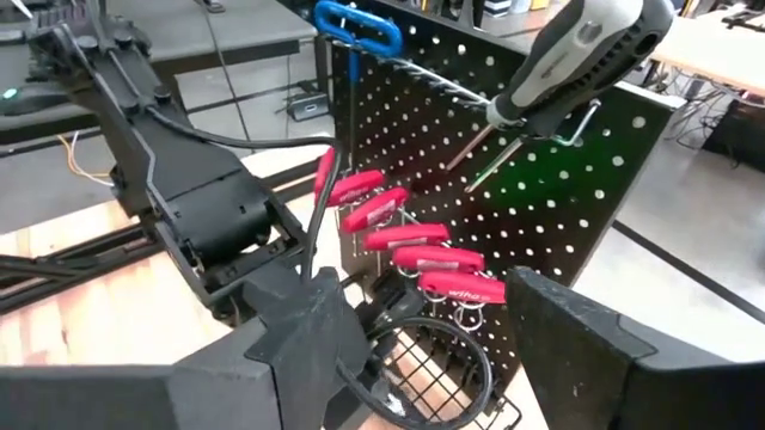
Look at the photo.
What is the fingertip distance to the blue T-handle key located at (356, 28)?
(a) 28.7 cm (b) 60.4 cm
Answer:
a
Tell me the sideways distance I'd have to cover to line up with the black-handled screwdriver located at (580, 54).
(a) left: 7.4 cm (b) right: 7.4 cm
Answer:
b
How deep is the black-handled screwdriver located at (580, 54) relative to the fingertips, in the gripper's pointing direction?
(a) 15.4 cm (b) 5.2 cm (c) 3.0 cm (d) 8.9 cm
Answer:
d
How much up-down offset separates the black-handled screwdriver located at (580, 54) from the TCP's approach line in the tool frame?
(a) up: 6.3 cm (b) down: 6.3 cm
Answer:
a
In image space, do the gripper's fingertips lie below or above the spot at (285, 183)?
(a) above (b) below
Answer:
b
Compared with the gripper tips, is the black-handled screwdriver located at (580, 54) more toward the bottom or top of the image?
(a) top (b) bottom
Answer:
a
